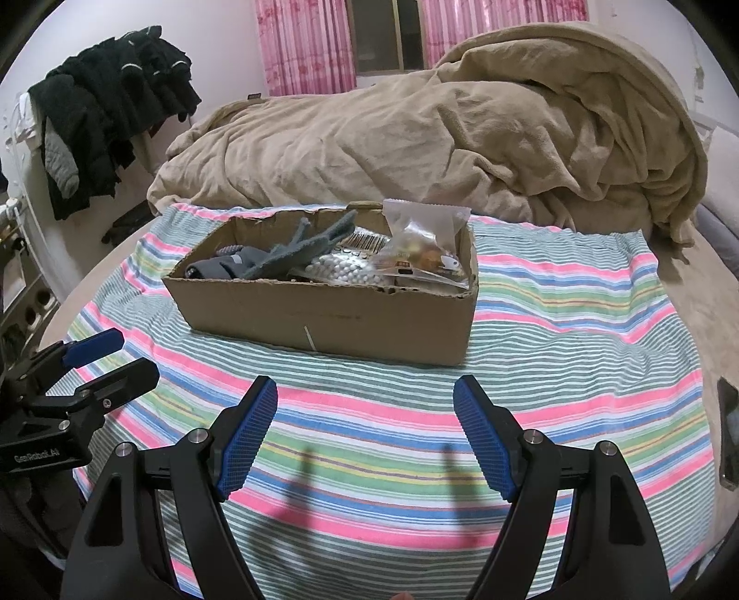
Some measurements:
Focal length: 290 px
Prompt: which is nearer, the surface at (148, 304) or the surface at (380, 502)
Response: surface at (380, 502)

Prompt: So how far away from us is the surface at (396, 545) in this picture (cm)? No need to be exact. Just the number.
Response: 11

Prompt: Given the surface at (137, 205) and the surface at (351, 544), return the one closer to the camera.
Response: surface at (351, 544)

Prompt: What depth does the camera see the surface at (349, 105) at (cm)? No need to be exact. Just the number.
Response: 49

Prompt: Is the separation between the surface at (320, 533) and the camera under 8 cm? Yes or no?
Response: no

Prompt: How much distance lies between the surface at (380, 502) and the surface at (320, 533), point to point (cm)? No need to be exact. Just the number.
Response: 4

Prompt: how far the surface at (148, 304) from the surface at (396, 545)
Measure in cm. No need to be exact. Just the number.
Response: 36

